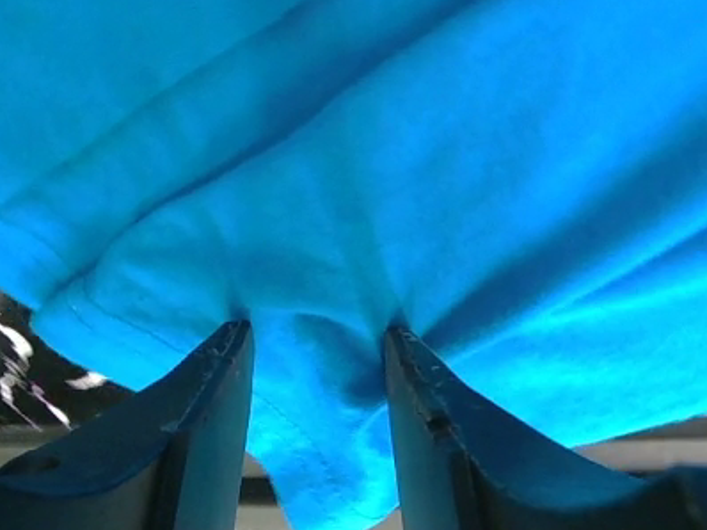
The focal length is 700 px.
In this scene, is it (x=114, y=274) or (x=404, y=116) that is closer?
(x=404, y=116)

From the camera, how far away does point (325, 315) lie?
14.8 centimetres

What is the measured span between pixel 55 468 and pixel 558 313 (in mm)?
99

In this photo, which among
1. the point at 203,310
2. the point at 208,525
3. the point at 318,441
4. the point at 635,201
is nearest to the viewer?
the point at 208,525

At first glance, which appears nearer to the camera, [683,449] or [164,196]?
[164,196]

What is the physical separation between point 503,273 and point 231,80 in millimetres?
62

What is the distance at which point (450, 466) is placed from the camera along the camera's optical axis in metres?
0.08

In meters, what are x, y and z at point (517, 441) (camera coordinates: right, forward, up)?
(0.021, 0.089, -0.022)

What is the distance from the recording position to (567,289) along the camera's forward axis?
13.2 cm

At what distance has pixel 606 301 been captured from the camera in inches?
5.34

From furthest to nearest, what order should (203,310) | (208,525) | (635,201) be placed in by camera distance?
(203,310), (635,201), (208,525)

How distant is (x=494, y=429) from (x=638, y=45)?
6.3 cm

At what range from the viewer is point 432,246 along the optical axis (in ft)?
0.44

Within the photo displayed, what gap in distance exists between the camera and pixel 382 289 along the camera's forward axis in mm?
142

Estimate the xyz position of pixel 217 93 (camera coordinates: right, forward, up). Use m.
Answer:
(-0.024, 0.121, 0.030)

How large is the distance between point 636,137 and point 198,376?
0.08m

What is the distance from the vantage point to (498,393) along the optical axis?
15.5cm

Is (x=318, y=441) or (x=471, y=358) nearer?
(x=471, y=358)

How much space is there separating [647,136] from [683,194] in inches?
0.49

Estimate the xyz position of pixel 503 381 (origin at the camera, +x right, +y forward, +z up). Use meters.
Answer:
(0.032, 0.152, -0.025)

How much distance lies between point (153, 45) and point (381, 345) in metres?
0.08

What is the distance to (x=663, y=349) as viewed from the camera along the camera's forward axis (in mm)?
142

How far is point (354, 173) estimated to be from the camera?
125 mm
